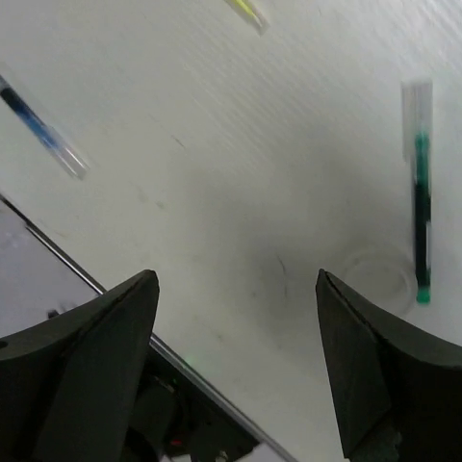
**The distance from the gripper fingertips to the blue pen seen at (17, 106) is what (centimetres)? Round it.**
25 cm

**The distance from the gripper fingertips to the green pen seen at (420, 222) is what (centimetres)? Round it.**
14 cm

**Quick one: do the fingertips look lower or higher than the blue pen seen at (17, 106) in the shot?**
lower

